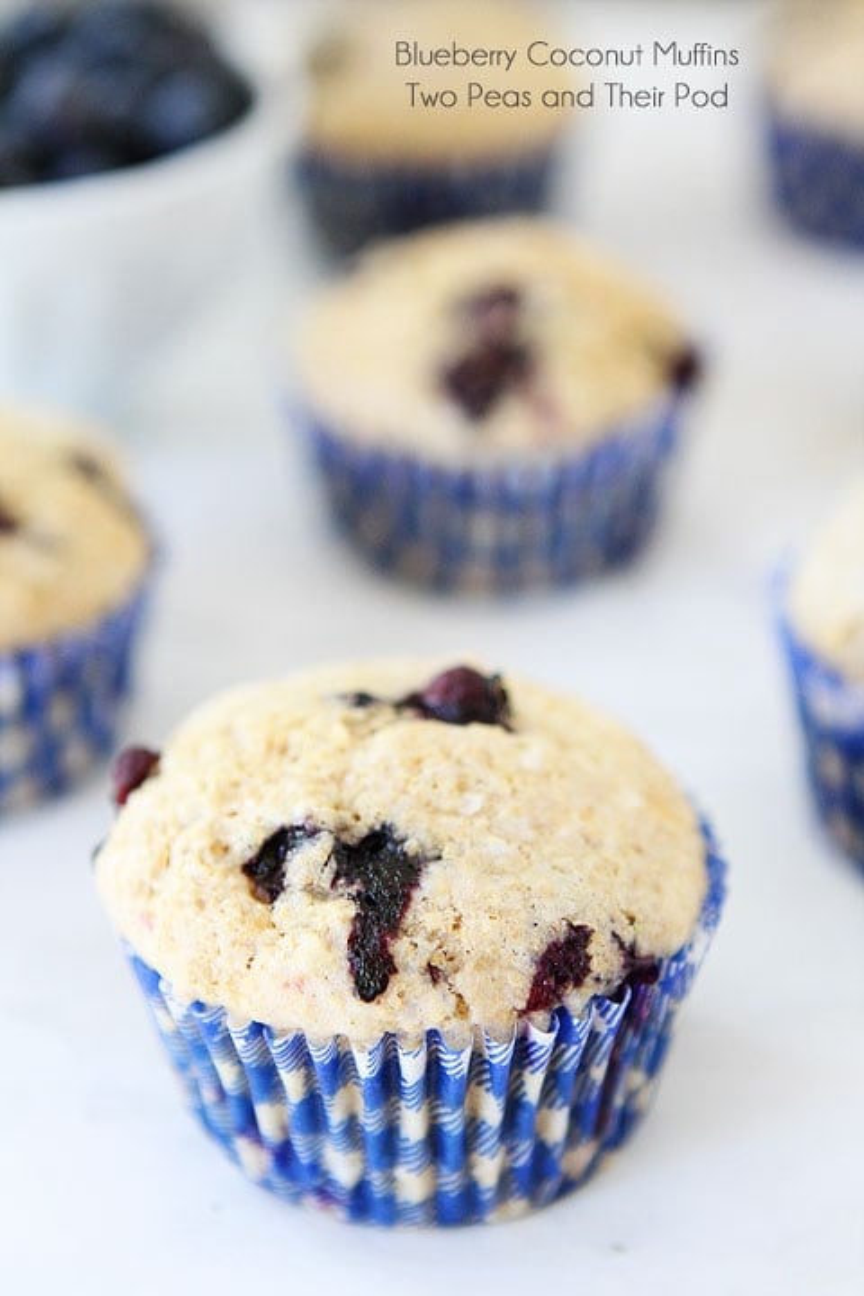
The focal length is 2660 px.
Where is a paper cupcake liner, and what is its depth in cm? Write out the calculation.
Location: (431, 1098)
Endpoints: (204, 1125), (657, 1071)
Size in pixels = √((657 - 204)² + (1125 - 1071)²) = 456 px
Actual size ≈ 5.3 cm
Distance = focal length · actual size / size in pixels = 2660 · 5.3 / 456 = 30.9 cm
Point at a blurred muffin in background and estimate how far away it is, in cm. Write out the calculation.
Location: (494, 405)
Endpoints: (299, 366), (674, 441)
Size in pixels = √((674 - 299)² + (441 - 366)²) = 382 px
Actual size ≈ 6.3 cm
Distance = focal length · actual size / size in pixels = 2660 · 6.3 / 382 = 43.9 cm
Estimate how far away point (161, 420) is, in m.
0.50
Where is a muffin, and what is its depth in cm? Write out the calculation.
Location: (409, 931)
Endpoints: (117, 818), (668, 1039)
Size in pixels = √((668 - 117)² + (1039 - 818)²) = 594 px
Actual size ≈ 6.9 cm
Distance = focal length · actual size / size in pixels = 2660 · 6.9 / 594 = 30.9 cm
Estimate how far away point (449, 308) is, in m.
0.44
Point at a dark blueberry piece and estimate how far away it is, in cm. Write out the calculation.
Location: (375, 902)
Endpoints: (369, 1001), (382, 825)
Size in pixels = √((382 - 369)² + (1001 - 825)²) = 176 px
Actual size ≈ 2.0 cm
Distance = focal length · actual size / size in pixels = 2660 · 2.0 / 176 = 30.2 cm
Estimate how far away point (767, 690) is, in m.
0.42
